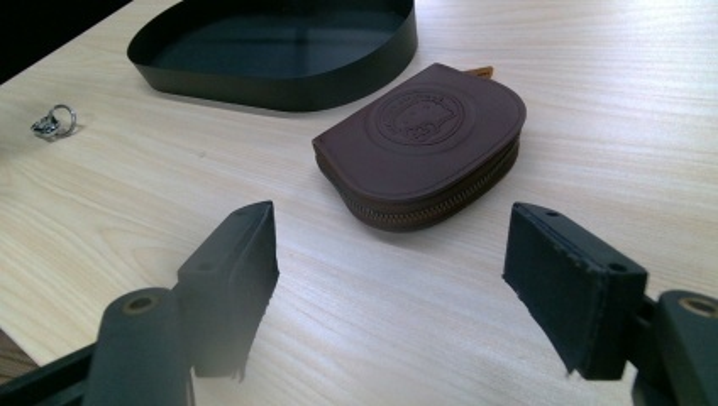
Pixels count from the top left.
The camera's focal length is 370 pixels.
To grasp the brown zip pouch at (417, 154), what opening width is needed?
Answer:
~10.8 centimetres
